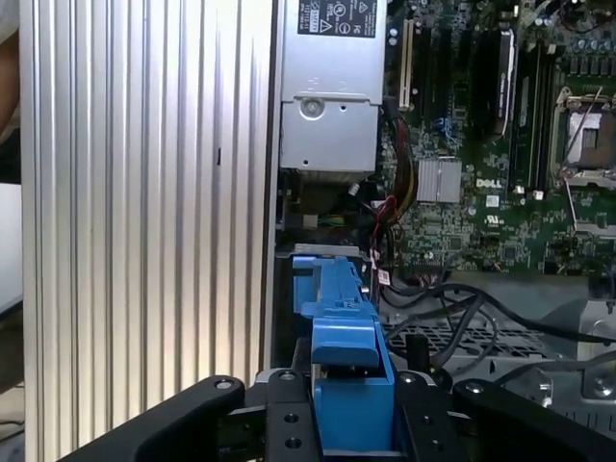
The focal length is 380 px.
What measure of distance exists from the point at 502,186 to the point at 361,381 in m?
0.354

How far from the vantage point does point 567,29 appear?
37.9 cm

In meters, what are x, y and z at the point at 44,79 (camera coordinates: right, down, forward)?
(-0.284, -0.170, 0.408)

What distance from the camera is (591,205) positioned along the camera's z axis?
39.6 centimetres

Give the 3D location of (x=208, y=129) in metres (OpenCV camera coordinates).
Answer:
(-0.107, -0.115, 0.410)

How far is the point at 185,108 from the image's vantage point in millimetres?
408

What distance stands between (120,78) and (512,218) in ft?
1.449

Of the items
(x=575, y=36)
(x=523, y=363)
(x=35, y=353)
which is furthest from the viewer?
(x=35, y=353)

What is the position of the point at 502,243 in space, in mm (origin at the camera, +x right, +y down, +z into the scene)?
(206, 7, 400)

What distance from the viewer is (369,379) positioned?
0.360 feet

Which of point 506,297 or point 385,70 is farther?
point 506,297

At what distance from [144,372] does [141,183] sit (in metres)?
0.210

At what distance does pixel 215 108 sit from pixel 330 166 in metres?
0.217

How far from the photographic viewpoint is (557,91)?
38.6cm

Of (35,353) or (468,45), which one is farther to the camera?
(35,353)

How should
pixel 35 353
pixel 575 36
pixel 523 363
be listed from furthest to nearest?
pixel 35 353
pixel 575 36
pixel 523 363

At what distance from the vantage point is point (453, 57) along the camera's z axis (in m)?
0.384

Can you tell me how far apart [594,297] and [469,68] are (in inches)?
11.16

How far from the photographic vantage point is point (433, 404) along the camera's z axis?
0.100 meters

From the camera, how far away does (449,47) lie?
15.09 inches

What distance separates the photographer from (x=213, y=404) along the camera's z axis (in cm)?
9.8

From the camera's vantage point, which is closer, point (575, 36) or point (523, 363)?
point (523, 363)

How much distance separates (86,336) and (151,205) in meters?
0.163
